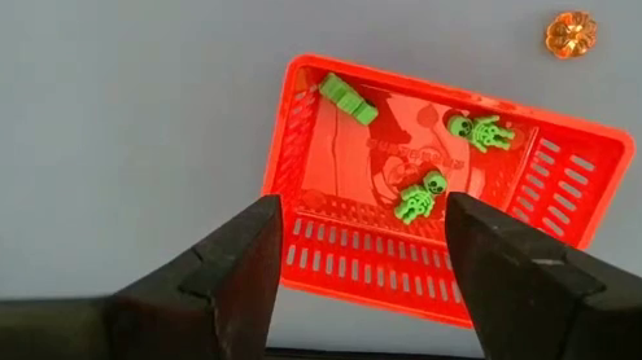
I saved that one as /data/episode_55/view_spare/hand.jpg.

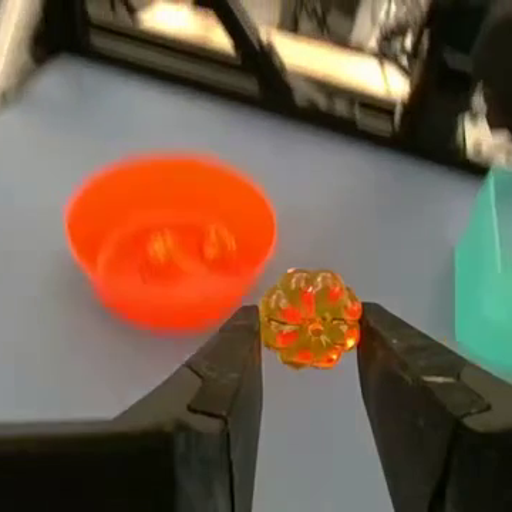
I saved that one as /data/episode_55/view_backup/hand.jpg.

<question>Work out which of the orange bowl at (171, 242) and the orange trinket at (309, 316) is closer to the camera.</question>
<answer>The orange trinket.</answer>
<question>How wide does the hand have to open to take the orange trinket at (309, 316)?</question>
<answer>2.1cm.</answer>
